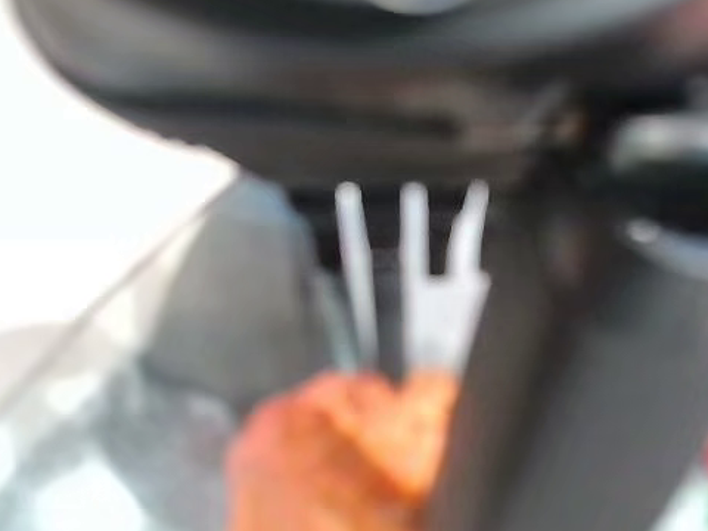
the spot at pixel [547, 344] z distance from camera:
3 inches.
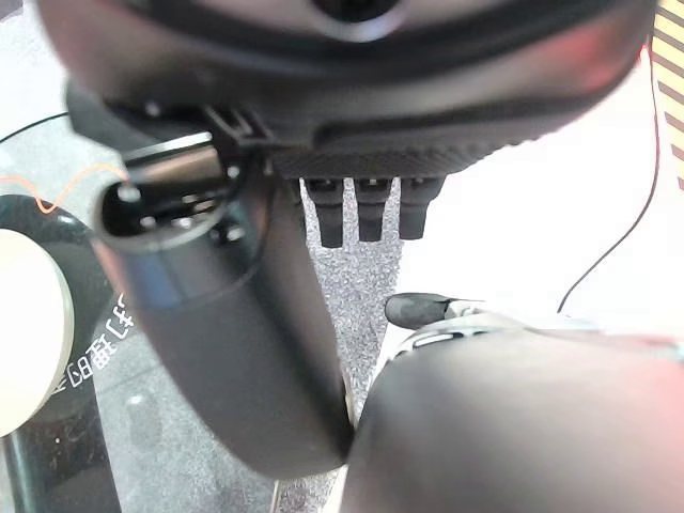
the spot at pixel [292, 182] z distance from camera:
3 inches.
